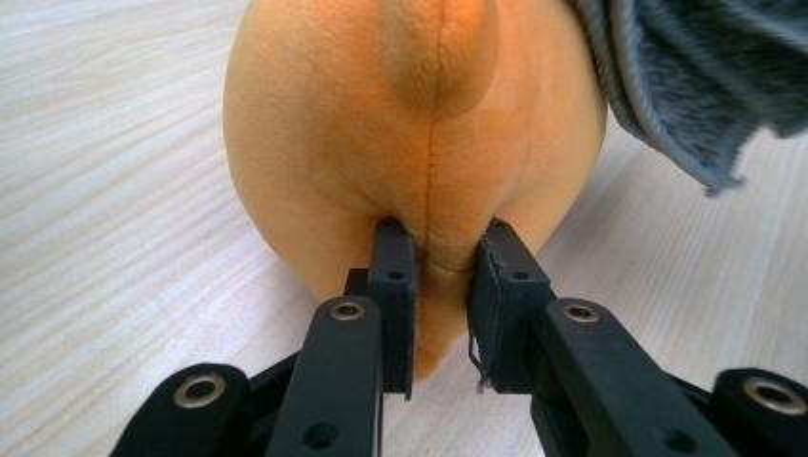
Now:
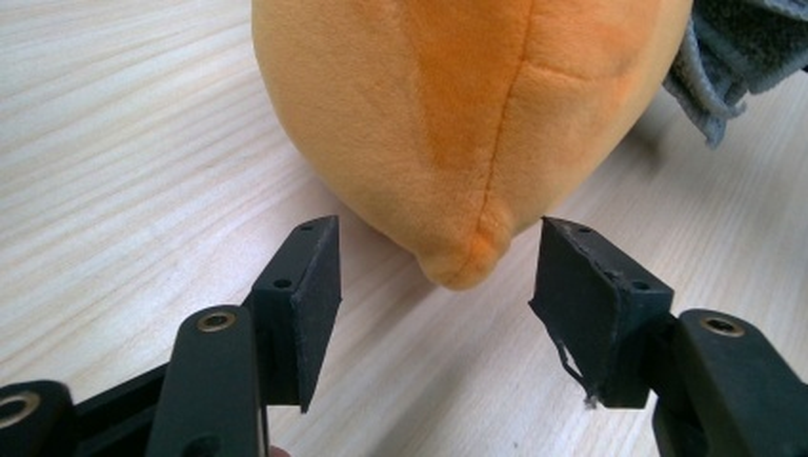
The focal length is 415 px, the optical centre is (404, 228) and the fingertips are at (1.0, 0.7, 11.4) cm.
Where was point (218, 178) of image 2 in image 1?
[216, 247]
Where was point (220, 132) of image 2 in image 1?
[216, 203]
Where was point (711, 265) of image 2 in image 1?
[661, 322]
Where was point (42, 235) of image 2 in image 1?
[62, 312]
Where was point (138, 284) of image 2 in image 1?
[148, 353]
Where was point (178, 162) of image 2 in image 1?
[179, 235]
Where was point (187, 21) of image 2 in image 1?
[183, 98]
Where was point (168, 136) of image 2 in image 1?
[171, 209]
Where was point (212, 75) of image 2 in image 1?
[208, 148]
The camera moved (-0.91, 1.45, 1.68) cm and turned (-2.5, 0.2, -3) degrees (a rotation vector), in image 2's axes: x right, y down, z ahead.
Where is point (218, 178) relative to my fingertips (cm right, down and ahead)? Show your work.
In image 1: (216, 247)
Lens distortion: small
Without the rotation = (216, 247) rotated by (2.5, -0.2, 3) degrees = (214, 219)
Shift in y = 219 - 178 = 41 px
Pixels from centre = 219 - 228 = -9 px
Depth = (focal length * move down - pixels from centre * move ahead) / shift = (415 * 1.45 - (-9) * 1.68) / 41 = (601.75 - (-15.12)) / 41 = 616.87 / 41 = 15.0 cm
Right of the camera = (x - centre x) * depth / focal length = (218 - 404) * 15.0 / 415 = -6.7 cm
Down from the camera = (y - centre y) * depth / focal length = (178 - 228) * 15.0 / 415 = -1.8 cm
Offset = (right, down, depth) - fingertips = (-6.7, -1.8, 15.0) - (1.0, 0.7, 11.4) = (-7.7, -2.5, 3.6) cm
Between the fingers? no
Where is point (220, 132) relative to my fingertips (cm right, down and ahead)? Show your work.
In image 1: (216, 203)
Lens distortion: small
Without the rotation = (216, 203) rotated by (2.5, -0.2, 3) degrees = (216, 175)
Shift in y = 175 - 132 = 43 px
Pixels from centre = 175 - 228 = -53 px
Depth = (focal length * move down - pixels from centre * move ahead) / shift = (415 * 1.45 - (-53) * 1.68) / 43 = (601.75 - (-89.04)) / 43 = 690.79 / 43 = 16.1 cm
Right of the camera = (x - centre x) * depth / focal length = (220 - 404) * 16.1 / 415 = -7.1 cm
Down from the camera = (y - centre y) * depth / focal length = (132 - 228) * 16.1 / 415 = -3.7 cm
Offset = (right, down, depth) - fingertips = (-7.1, -3.7, 16.1) - (1.0, 0.7, 11.4) = (-8.1, -4.4, 4.7) cm
Between the fingers? no
